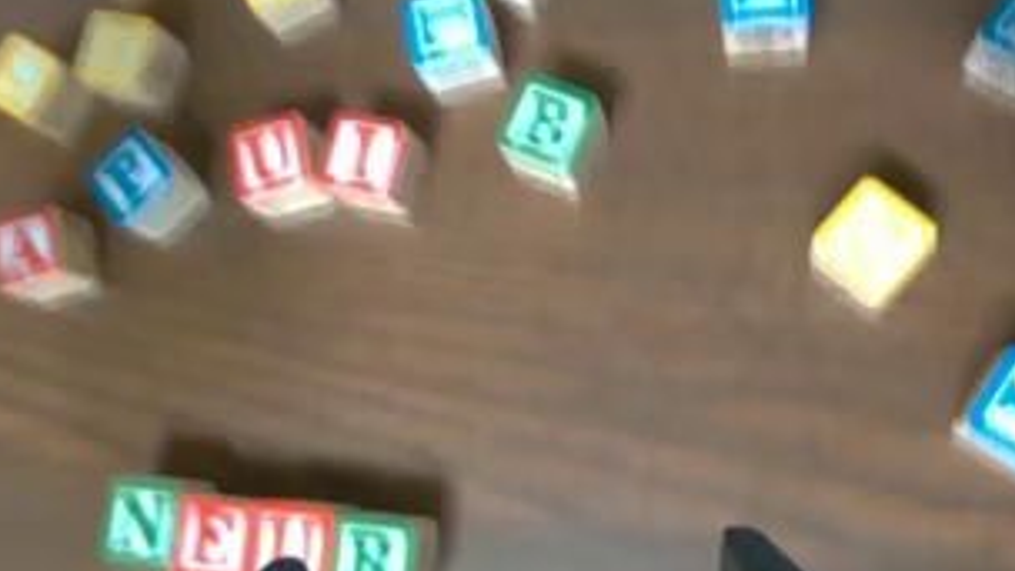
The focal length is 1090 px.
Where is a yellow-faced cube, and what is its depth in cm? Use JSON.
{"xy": [876, 238], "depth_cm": 35.7}
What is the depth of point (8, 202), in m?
0.479
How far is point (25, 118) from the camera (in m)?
0.452
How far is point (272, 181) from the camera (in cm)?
41.6
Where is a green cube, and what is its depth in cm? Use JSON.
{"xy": [555, 121], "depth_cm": 39.3}
